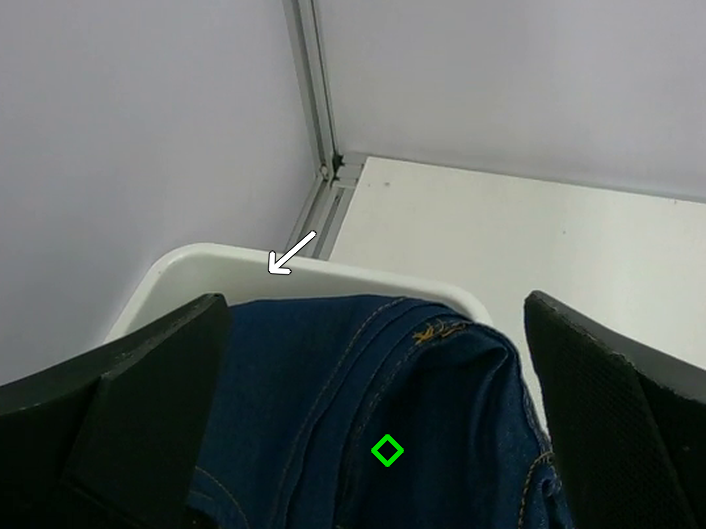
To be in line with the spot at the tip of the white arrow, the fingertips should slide 82 millimetres to the left.
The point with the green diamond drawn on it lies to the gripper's right.
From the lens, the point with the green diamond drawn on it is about 293 millimetres away.
